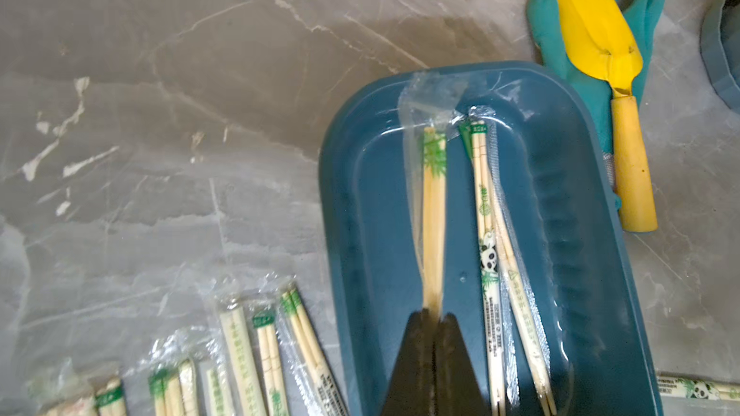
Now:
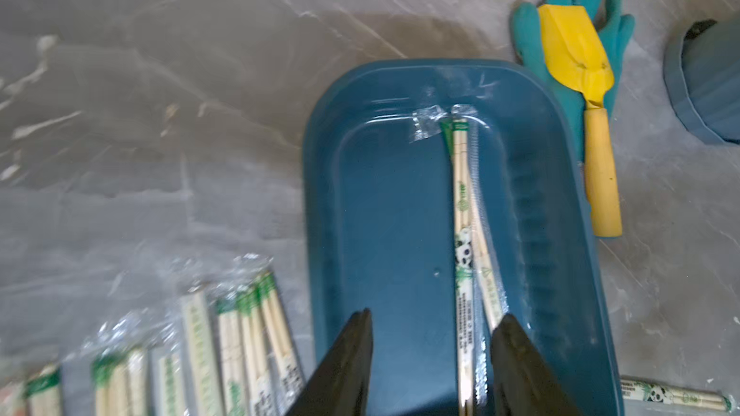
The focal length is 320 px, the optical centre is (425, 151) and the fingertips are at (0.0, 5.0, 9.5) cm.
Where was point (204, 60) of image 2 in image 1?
[224, 85]
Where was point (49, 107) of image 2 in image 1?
[91, 145]
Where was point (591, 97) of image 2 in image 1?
[617, 85]
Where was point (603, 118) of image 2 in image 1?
[632, 107]
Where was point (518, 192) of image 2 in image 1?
[542, 192]
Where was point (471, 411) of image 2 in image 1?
[504, 413]
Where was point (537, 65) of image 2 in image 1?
[557, 56]
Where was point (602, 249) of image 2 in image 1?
[635, 244]
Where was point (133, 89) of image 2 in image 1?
[162, 120]
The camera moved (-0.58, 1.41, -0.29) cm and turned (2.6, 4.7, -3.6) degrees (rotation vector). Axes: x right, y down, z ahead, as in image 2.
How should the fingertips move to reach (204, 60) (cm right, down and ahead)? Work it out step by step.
Same point in image 1: (224, 85)
Lens distortion: small, but non-square pixels can throw off triangulation
Depth by eye ≈ 20.3 cm
Right of the camera ≈ -14.1 cm
Down from the camera ≈ -5.4 cm
From the fingertips = (right, down, depth) − fingertips = (-14.1, -5.4, 20.3) − (0.0, 5.0, 9.5) = (-14.1, -10.4, 10.8) cm
Would closing now pinch that exact spot? no
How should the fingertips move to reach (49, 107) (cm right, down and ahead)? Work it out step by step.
Same point in image 1: (91, 145)
Lens distortion: small, but non-square pixels can throw off triangulation
Depth by eye ≈ 17.3 cm
Right of the camera ≈ -20.4 cm
Down from the camera ≈ -2.2 cm
From the fingertips = (right, down, depth) − fingertips = (-20.4, -2.2, 17.3) − (0.0, 5.0, 9.5) = (-20.4, -7.2, 7.8) cm
Would closing now pinch that exact spot? no
